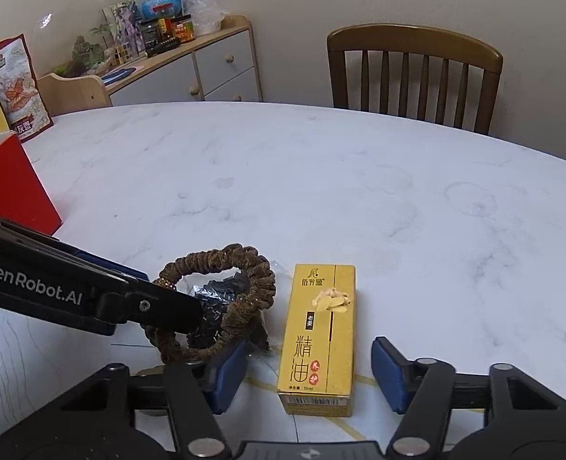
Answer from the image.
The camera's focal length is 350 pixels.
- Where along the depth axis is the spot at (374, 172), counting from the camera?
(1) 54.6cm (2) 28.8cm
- (2) 28.8cm
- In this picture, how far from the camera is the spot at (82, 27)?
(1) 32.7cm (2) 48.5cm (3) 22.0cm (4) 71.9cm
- (4) 71.9cm
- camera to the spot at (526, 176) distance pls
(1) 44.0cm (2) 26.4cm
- (2) 26.4cm
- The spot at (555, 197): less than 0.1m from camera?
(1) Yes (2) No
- (2) No
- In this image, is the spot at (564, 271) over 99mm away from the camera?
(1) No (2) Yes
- (2) Yes
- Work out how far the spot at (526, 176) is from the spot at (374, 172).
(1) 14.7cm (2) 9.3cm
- (1) 14.7cm
